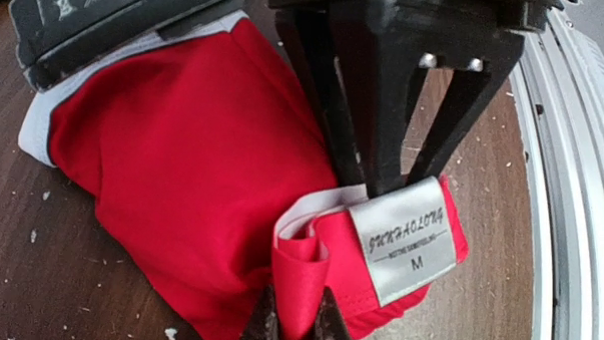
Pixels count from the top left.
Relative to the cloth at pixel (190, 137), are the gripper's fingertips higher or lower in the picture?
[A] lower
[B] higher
A
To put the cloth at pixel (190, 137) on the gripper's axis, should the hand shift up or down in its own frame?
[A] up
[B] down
A
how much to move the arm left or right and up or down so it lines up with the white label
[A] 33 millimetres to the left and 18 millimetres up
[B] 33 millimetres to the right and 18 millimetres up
B
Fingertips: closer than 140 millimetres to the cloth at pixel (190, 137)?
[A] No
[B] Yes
B
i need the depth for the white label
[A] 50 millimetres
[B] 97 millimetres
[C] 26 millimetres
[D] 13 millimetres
B
